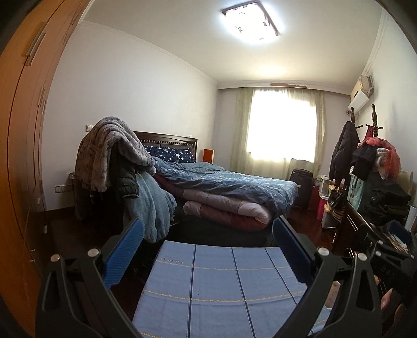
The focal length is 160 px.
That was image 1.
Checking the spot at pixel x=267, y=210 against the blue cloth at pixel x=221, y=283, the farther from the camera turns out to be the spot at pixel x=267, y=210.
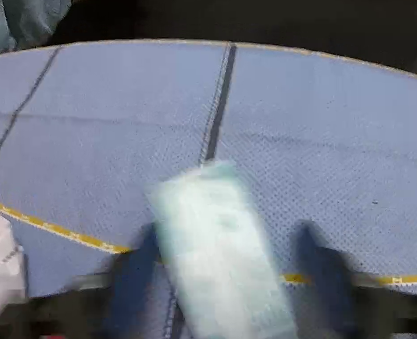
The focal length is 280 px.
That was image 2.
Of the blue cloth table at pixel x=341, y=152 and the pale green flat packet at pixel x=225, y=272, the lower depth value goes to the pale green flat packet.
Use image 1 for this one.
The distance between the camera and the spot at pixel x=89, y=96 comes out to 1.4 m.
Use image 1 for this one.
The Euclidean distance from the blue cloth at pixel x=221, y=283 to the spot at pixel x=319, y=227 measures 2.2 m.
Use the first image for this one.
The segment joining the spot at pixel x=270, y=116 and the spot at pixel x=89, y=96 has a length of 3.3 m.
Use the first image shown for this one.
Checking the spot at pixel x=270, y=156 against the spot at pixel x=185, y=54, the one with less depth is the spot at pixel x=185, y=54.
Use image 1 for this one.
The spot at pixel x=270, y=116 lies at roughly 3.1 m from the camera.
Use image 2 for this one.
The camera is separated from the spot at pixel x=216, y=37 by 0.4 m.
